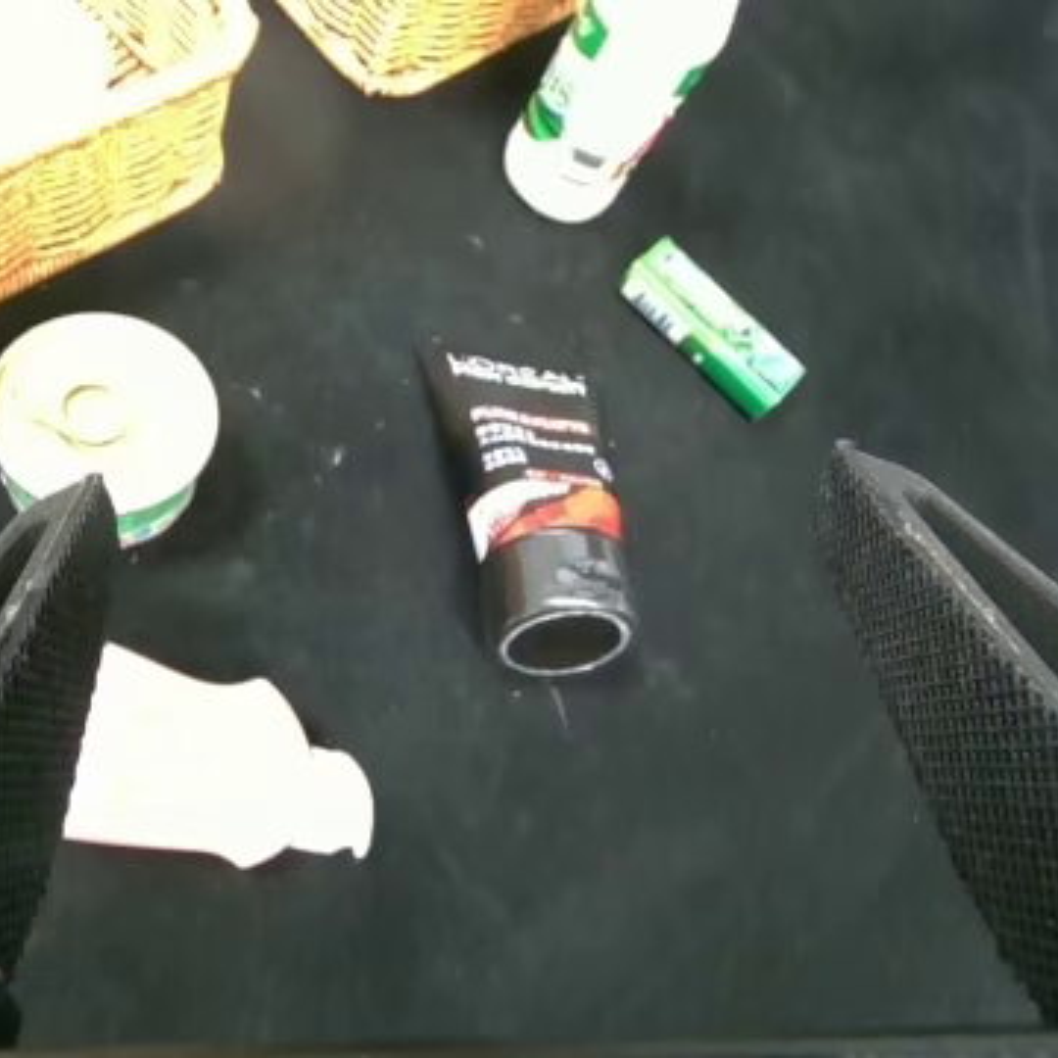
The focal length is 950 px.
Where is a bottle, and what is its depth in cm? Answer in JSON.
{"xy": [639, 45], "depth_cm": 33.1}
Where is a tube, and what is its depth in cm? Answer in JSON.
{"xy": [515, 412], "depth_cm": 33.2}
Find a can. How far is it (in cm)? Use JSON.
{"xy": [98, 392], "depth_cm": 27.7}
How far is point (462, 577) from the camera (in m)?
0.328
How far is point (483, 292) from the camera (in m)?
0.380
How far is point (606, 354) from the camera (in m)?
0.385
